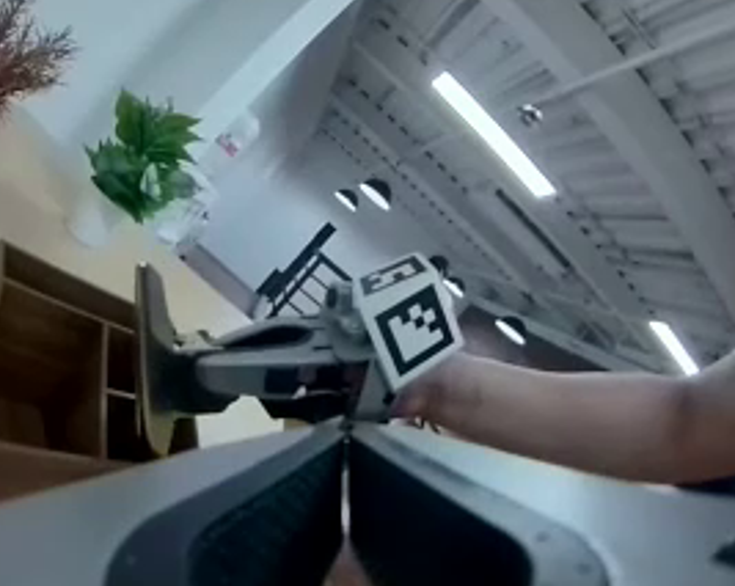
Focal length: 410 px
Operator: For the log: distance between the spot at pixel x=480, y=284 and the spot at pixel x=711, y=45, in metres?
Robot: 3.41 m.
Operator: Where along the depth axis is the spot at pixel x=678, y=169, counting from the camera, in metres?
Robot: 2.11 m.
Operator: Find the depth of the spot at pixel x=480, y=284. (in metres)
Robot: 4.68 m.
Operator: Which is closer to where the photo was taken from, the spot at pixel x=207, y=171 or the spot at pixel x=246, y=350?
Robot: The spot at pixel x=246, y=350.
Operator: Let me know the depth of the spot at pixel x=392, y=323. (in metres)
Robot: 0.29 m.
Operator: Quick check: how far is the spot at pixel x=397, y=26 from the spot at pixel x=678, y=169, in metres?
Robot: 2.54 m.
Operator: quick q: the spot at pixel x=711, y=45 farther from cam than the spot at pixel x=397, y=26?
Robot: No.
